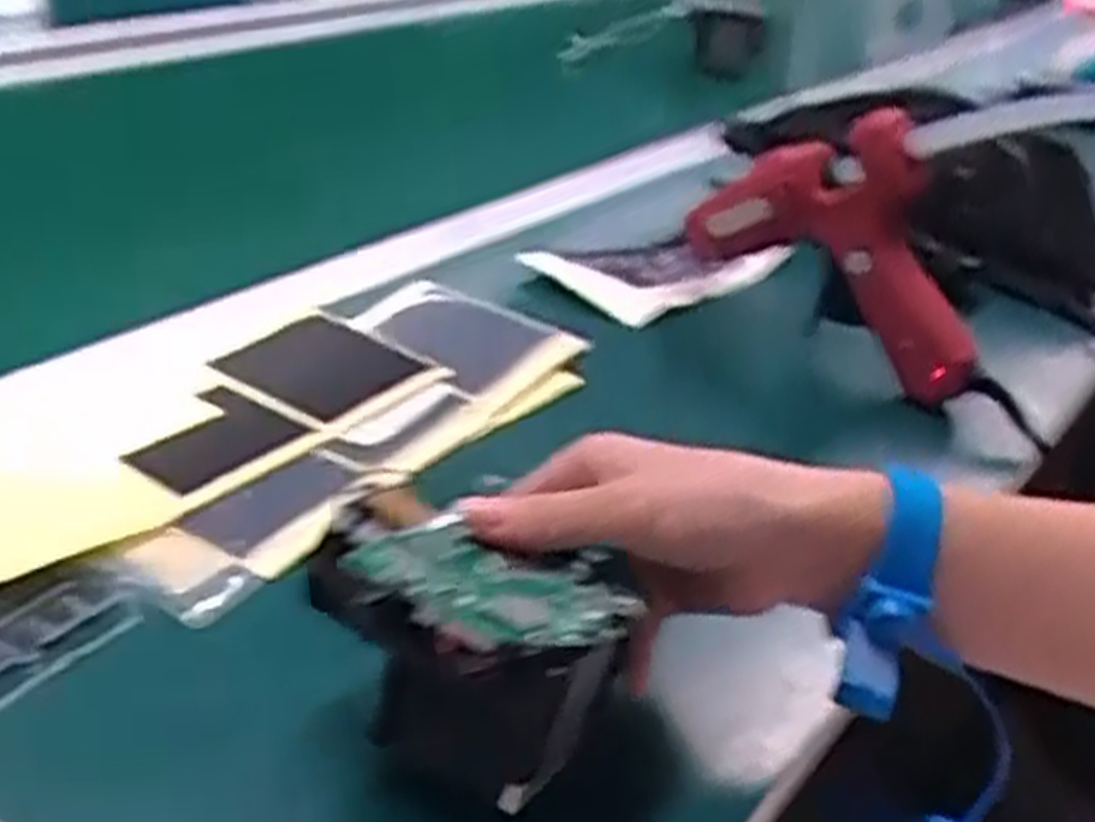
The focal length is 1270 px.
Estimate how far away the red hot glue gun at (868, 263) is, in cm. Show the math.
Edge pixels: (858, 119), (953, 396)
Physical span ≈ 16.2 cm
Apparent span = sqrt((953 - 858)^2 + (396 - 119)^2) = 293 px
Depth = focal length * physical span / apparent span = 1270 * 16.2 / 293 = 70.2 cm
